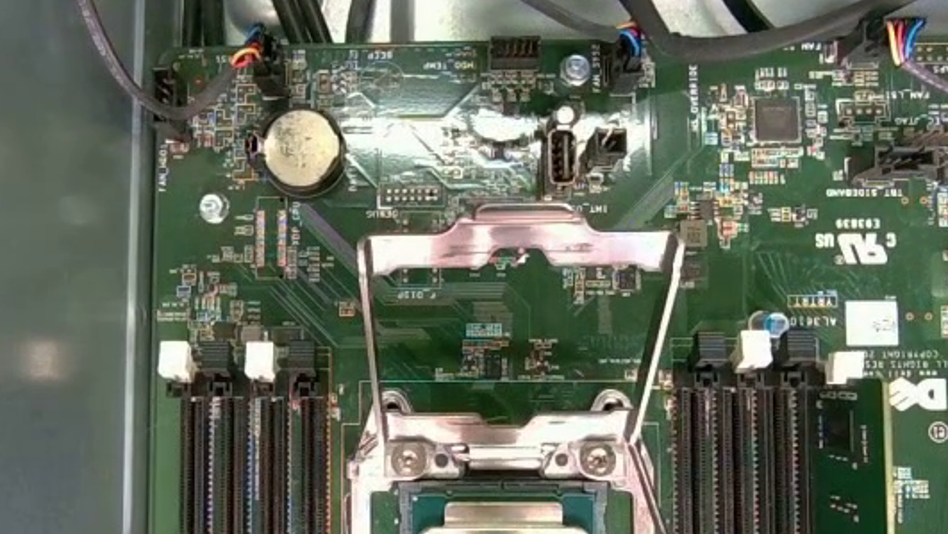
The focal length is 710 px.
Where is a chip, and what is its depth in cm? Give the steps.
Position in the image: (777, 111)
Endpoints: (777, 97), (777, 141)
Size in pixels = 141 − 97 = 44 px
Actual size ≈ 1.2 cm
Distance = focal length × actual size / size in pixels = 710 × 1.2 / 44 = 19.4 cm
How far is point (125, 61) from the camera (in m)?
0.173
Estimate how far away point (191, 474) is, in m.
0.179
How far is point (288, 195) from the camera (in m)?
0.184
